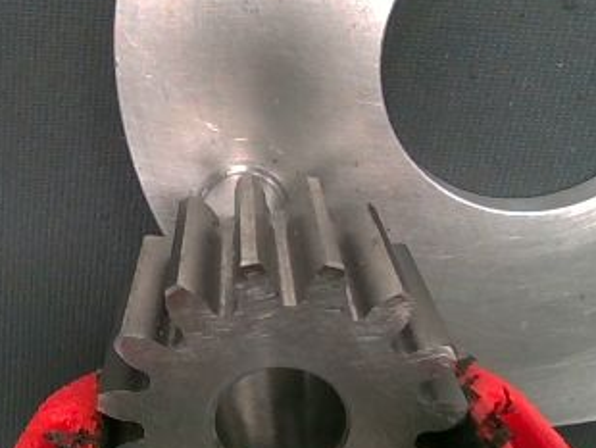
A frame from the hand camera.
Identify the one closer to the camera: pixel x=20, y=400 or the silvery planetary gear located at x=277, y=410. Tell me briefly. The silvery planetary gear located at x=277, y=410 is closest.
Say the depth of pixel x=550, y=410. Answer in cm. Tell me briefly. Depth: 14.3 centimeters.
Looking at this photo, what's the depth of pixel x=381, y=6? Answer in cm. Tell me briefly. It's about 11.6 centimeters away.
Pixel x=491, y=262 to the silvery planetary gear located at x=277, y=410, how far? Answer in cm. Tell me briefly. 5.7 centimeters
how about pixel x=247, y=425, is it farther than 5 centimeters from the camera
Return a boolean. True
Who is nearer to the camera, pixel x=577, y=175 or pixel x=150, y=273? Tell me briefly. Pixel x=150, y=273 is nearer.
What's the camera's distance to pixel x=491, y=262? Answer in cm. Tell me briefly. Pixel x=491, y=262 sits about 13.1 centimeters away.
